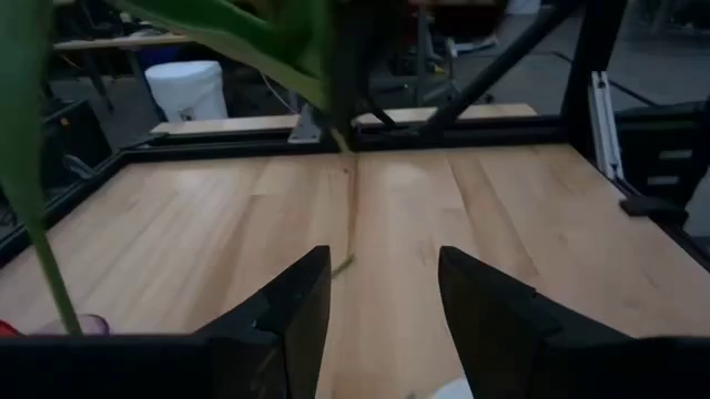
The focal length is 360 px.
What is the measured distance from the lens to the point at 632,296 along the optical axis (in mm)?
308

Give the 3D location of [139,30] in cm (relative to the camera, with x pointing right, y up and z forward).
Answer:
(-150.0, 118.6, 244.5)

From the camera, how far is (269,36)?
10.3 centimetres

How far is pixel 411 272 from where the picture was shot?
0.352 meters

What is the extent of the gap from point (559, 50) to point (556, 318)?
191.14 inches

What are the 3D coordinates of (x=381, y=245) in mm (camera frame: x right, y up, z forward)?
(25, -46, 386)

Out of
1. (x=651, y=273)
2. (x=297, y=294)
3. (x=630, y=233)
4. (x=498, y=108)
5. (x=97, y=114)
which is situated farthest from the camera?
(x=97, y=114)

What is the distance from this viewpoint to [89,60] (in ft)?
10.617

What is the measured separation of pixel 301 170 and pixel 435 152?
208mm

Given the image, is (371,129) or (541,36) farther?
(371,129)

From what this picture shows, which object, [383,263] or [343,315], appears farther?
[383,263]

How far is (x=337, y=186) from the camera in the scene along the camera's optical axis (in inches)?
19.46

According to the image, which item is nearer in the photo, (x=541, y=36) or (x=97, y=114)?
(x=541, y=36)

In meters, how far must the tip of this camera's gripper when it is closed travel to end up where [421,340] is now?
0.205

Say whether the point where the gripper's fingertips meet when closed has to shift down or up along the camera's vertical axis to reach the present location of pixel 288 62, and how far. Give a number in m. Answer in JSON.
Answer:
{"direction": "up", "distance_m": 0.062}

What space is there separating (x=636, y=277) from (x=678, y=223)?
0.380ft

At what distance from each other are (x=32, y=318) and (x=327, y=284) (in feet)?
1.298

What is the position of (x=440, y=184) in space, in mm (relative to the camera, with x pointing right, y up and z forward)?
(112, 24, 480)

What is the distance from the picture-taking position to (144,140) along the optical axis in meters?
0.626

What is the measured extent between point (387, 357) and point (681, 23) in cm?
520.4

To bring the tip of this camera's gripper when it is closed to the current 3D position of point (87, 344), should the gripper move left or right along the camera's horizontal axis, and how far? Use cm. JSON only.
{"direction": "left", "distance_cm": 3.5}

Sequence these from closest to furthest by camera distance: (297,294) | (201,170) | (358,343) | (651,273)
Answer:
(297,294)
(358,343)
(651,273)
(201,170)

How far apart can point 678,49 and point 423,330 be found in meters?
5.010

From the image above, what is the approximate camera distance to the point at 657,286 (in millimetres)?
315

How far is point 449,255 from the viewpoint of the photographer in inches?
3.85

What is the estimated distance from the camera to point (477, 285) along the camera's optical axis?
7.9 centimetres

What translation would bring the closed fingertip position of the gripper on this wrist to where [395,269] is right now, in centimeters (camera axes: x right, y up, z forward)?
(2.8, -4.7, 24.7)
